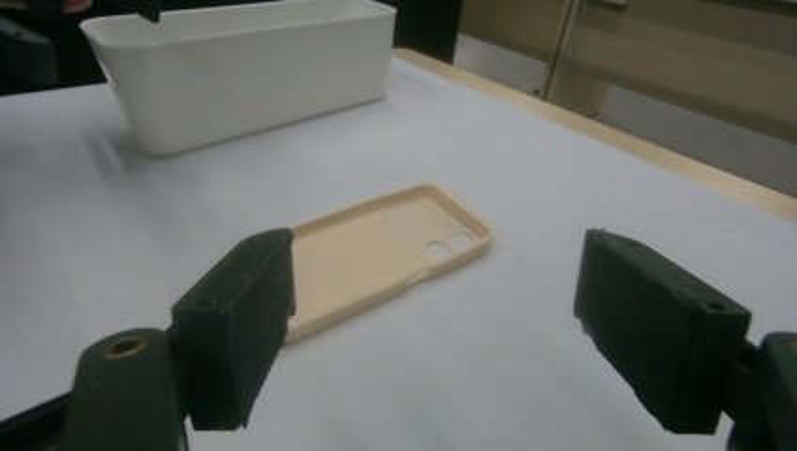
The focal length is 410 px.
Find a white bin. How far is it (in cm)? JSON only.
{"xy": [228, 70], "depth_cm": 34.7}
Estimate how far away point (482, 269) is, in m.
0.270
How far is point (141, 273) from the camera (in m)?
0.252
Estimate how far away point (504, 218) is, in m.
0.315
